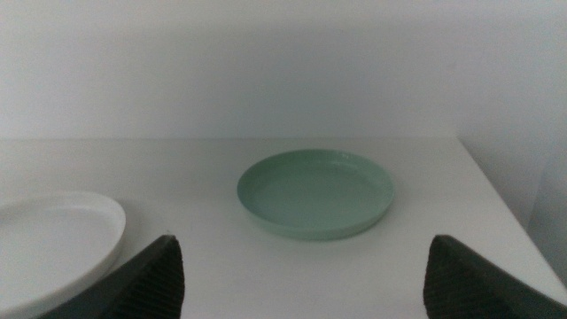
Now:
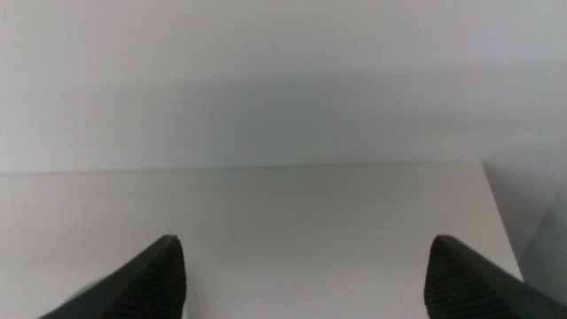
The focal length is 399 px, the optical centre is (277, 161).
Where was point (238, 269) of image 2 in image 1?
[190, 202]
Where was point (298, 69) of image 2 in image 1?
[272, 18]
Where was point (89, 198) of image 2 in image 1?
[40, 154]
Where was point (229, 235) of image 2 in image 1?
[186, 179]
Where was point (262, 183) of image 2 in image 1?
[229, 149]
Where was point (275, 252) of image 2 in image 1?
[234, 191]
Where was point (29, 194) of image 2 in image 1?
out of view
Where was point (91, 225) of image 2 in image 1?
[35, 171]
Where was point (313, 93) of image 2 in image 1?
[286, 47]
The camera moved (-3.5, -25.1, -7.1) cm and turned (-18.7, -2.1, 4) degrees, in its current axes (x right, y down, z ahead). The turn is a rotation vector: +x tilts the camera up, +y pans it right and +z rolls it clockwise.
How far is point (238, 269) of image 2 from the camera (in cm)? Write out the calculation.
In image 1: (190, 202)
Lens distortion: small
Without the rotation = (190, 202) rotated by (18.7, 2.1, -4) degrees = (202, 76)
Parallax in y = 76 - 269 = -193 px
Pixels from centre = 76 - 161 = -85 px
Depth = (focal length * move down - pixels from centre * move ahead) / parallax = (399 * (-25.1) - (-85) * (-7.1)) / (-193) = (-10014.9 - 603.5) / (-193) = -10618.4 / (-193) = 55.0 cm
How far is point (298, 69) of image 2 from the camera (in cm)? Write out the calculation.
In image 1: (272, 18)
Lens distortion: small
Without the rotation = (272, 18) rotated by (18.7, 2.1, -4) degrees = (270, -155)
Parallax in y = -155 - 69 = -224 px
Pixels from centre = -155 - 161 = -316 px
Depth = (focal length * move down - pixels from centre * move ahead) / parallax = (399 * (-25.1) - (-316) * (-7.1)) / (-224) = (-10014.9 - 2243.6) / (-224) = -12258.5 / (-224) = 54.7 cm
